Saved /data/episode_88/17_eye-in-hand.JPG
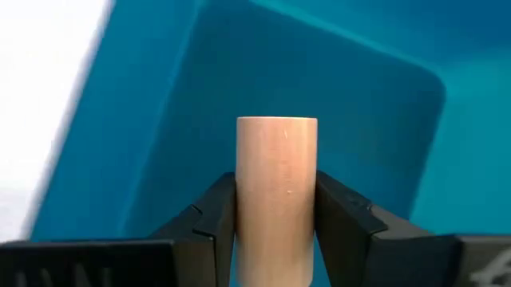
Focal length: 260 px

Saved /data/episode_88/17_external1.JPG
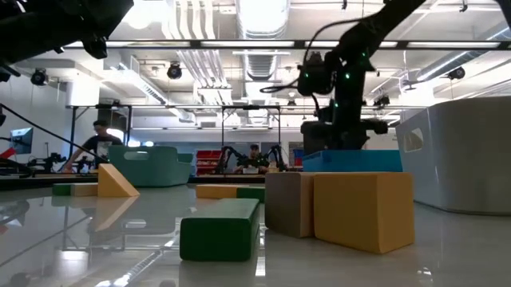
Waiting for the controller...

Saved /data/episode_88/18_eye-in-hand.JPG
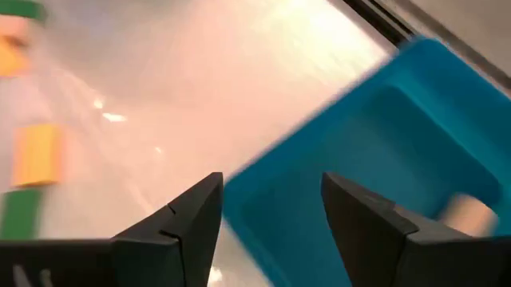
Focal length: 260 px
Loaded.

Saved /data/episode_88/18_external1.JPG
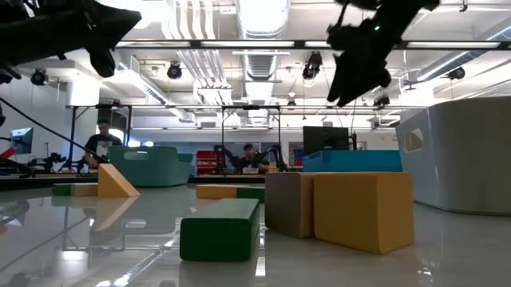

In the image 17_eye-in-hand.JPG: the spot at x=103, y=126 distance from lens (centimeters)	10.6
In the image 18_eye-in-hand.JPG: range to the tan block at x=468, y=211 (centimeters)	22.5
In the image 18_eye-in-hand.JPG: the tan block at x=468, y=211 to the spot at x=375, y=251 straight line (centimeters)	22.0
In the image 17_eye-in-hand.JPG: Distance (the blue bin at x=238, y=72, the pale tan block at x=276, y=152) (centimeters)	8.5
